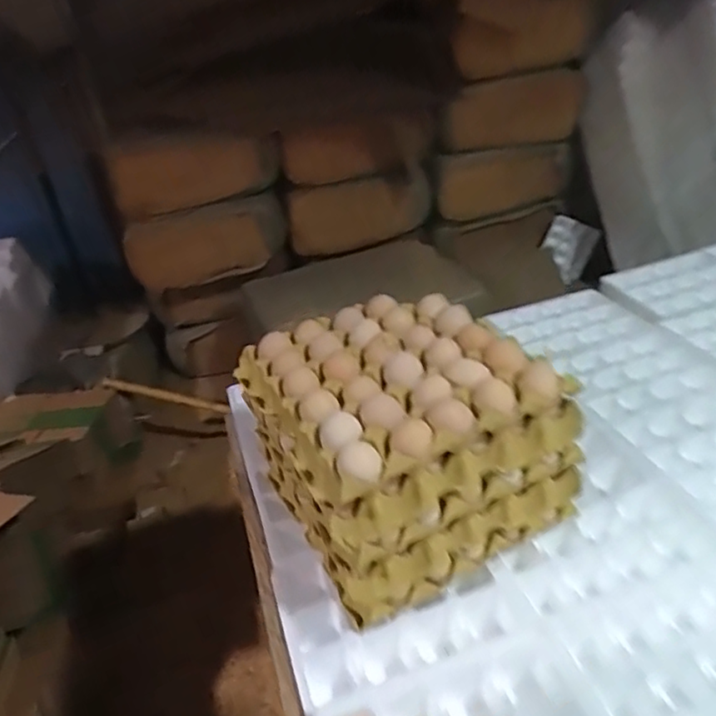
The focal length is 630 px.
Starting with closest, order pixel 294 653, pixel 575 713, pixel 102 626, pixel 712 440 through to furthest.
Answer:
pixel 575 713 → pixel 294 653 → pixel 712 440 → pixel 102 626

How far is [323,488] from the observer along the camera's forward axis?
0.57 m

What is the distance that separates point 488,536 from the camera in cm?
66.9

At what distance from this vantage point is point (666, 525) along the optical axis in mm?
739

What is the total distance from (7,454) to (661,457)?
1.26 metres

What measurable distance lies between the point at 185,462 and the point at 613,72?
2.11 metres

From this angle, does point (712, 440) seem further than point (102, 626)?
No

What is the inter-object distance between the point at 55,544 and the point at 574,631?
1263mm

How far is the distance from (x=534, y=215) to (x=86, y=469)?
6.317 feet

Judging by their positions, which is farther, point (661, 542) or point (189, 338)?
point (189, 338)

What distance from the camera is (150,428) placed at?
2107mm

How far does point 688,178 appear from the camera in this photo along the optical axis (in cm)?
204.3

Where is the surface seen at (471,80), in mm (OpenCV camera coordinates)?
(399, -975, 2203)

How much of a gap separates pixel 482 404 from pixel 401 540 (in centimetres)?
15.0

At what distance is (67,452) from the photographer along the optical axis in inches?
55.69

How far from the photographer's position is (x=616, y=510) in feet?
2.50

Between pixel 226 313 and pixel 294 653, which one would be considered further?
pixel 226 313

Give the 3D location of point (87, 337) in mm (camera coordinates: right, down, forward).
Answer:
(-861, -65, 2000)

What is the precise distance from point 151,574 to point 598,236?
6.769 feet

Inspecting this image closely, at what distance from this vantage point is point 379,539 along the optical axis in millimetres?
582

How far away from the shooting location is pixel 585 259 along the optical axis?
2586 millimetres

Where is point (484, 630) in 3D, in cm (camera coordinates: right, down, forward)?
(13.4, 28.7, 66.0)

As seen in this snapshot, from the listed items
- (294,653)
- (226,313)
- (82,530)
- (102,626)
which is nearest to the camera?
(294,653)
